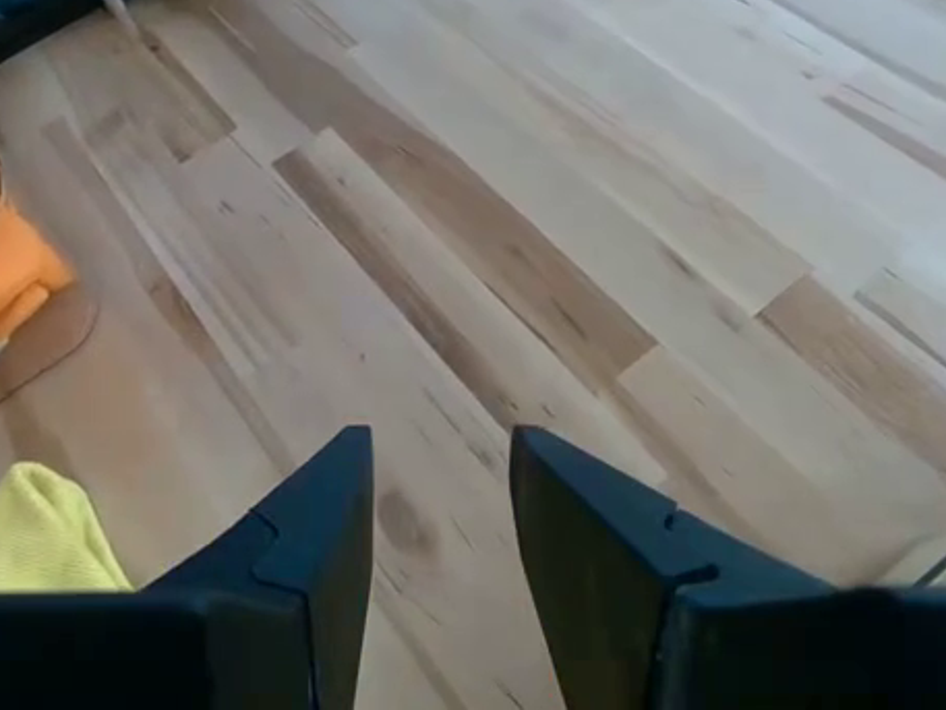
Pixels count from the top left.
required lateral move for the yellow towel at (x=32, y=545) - left
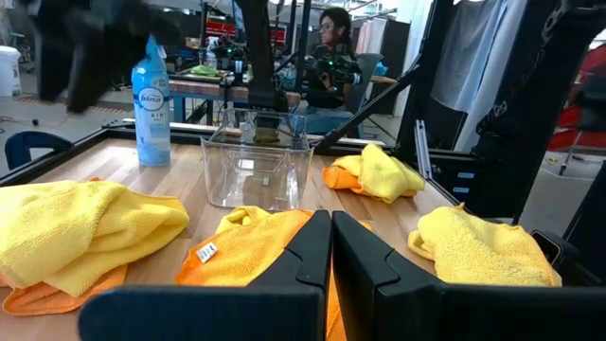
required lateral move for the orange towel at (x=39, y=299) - left
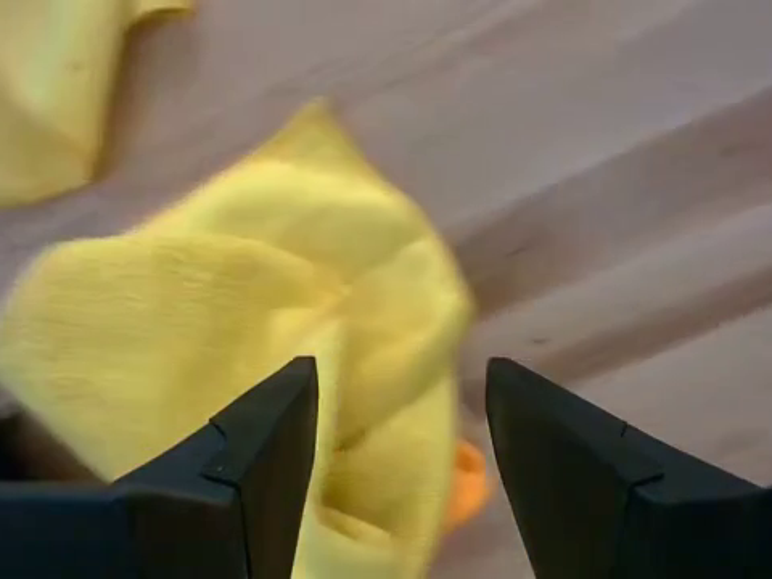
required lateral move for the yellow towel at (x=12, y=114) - left
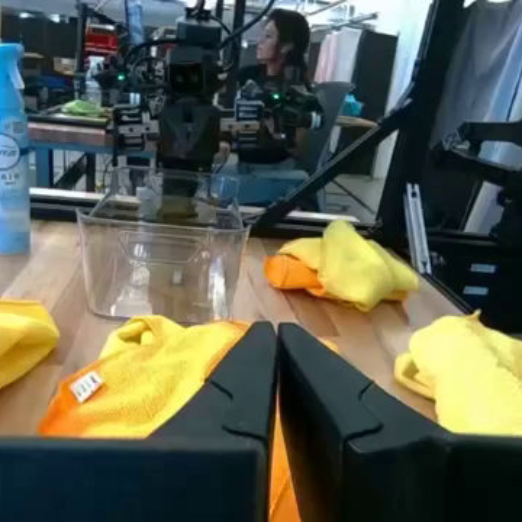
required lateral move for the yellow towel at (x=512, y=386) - right
